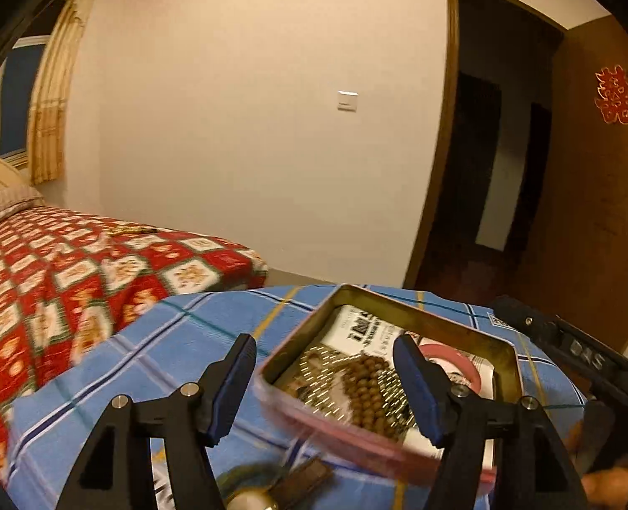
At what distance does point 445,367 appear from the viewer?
210 mm

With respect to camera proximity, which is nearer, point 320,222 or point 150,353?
point 150,353

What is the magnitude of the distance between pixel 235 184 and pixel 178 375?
128.5 centimetres

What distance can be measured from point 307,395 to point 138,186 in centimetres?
189.1

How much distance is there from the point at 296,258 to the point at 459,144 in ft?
7.126

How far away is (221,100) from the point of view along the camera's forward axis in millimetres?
1158

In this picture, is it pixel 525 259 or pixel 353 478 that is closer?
pixel 353 478

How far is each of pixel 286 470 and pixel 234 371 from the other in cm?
10.1

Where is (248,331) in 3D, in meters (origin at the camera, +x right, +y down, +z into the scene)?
(-0.064, 0.073, 0.236)

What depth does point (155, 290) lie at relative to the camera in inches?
11.76

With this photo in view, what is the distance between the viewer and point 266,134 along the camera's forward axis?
119.0 centimetres

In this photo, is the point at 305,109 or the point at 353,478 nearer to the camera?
the point at 353,478

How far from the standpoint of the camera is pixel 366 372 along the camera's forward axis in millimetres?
181

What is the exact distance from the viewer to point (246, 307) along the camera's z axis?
0.267 meters

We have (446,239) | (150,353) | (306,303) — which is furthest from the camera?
(446,239)

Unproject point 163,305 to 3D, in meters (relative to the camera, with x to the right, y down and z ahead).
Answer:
(-0.165, 0.052, 0.242)

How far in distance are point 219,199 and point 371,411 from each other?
4.655 ft

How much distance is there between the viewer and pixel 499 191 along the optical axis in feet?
7.479

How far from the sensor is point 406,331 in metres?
0.249

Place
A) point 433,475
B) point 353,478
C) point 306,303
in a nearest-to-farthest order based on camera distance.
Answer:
1. point 433,475
2. point 353,478
3. point 306,303

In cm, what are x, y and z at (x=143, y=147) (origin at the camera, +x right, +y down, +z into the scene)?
(-115.6, -74.7, 135.7)

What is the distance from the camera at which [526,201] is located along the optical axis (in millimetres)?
2189

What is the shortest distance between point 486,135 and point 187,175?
2818mm
